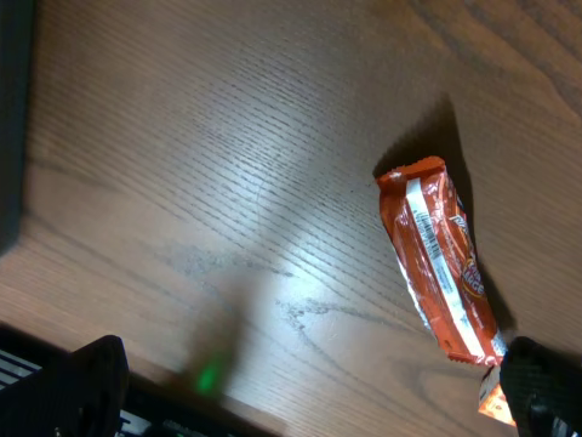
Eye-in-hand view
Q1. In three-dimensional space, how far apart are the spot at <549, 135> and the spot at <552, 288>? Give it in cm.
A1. Somewhere around 11.3 cm.

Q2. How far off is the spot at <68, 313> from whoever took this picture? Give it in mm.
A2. The depth is 370 mm.

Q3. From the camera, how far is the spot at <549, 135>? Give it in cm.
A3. The camera is 22.3 cm from the spot at <549, 135>.

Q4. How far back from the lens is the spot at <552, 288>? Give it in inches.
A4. Around 10.5 in.

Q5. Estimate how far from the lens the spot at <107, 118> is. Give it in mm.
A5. Close to 272 mm.

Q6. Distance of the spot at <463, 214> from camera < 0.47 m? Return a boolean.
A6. true

